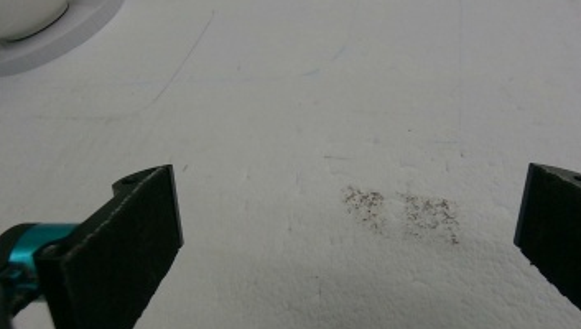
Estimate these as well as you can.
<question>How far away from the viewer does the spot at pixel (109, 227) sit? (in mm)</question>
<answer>71</answer>
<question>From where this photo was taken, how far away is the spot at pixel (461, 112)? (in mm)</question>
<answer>177</answer>
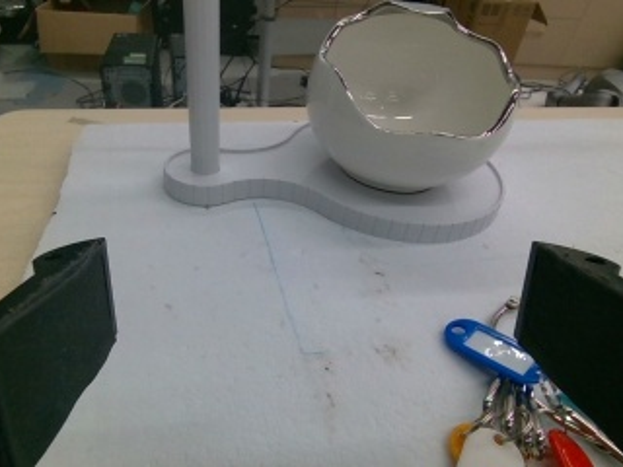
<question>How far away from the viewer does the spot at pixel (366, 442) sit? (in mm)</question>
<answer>173</answer>
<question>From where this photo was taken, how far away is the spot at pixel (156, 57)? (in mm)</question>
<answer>1439</answer>
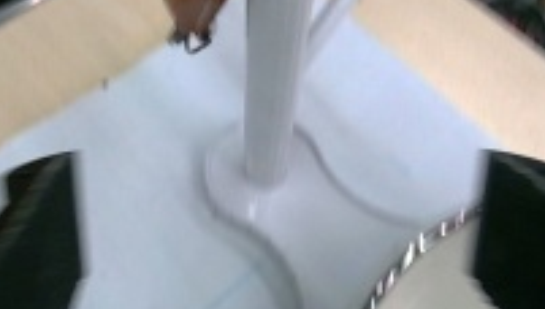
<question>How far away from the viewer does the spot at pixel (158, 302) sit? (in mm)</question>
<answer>265</answer>
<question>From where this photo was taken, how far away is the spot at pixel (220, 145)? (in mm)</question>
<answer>287</answer>
